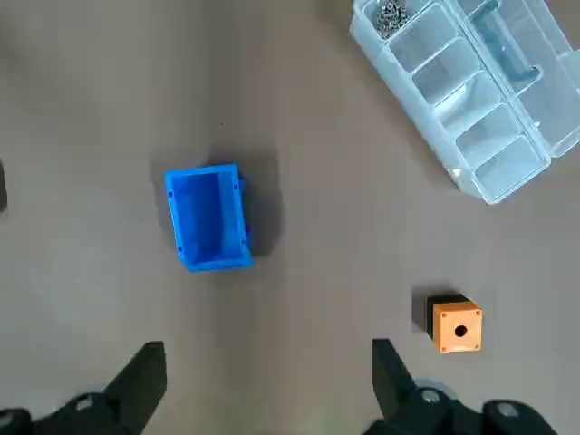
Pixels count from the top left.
Tell me how far into the scene the blue storage box at (209, 218) sits, measured from the camera. Use mm. Digits only.
=> 626
How far does the point at (201, 336) lie from the point of view of this shot, in mm? Digits only.
=> 671
What is the depth value of the point at (289, 249), in mm? Digits only.
=> 639
How far away does the point at (205, 207) sit from the point where this was shot, in mm? Digits only.
=> 622
Could you estimate how far the point at (406, 183) is from the camera, in mm? Digits only.
=> 614
